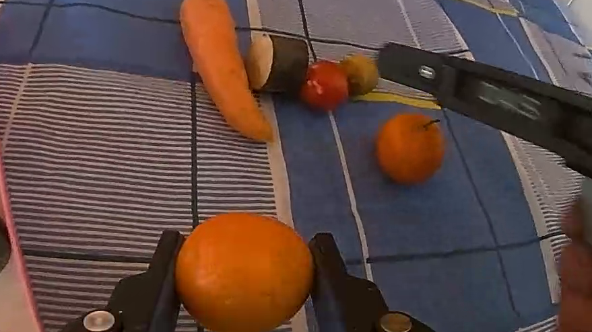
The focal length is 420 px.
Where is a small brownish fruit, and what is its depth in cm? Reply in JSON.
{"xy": [360, 73], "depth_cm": 24.0}
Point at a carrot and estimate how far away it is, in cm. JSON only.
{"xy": [225, 70], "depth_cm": 21.3}
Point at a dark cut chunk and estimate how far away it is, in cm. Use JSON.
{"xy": [279, 70], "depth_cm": 21.7}
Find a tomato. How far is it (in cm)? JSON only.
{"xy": [324, 87], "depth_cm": 22.5}
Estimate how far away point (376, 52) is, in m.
0.29
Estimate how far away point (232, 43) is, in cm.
22.3
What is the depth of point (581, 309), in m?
0.11
